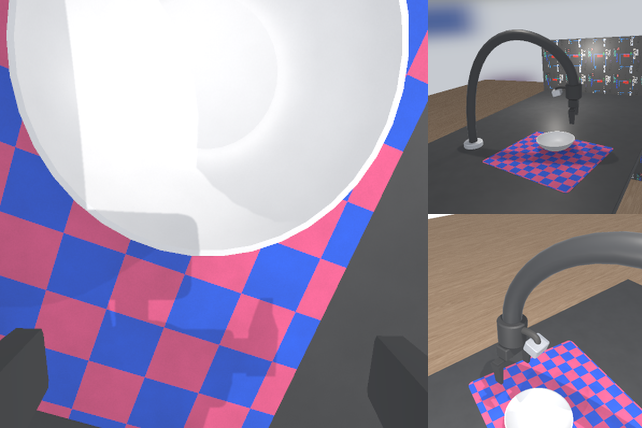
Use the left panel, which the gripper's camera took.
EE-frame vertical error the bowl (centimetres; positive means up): 6.5
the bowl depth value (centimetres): 22.8
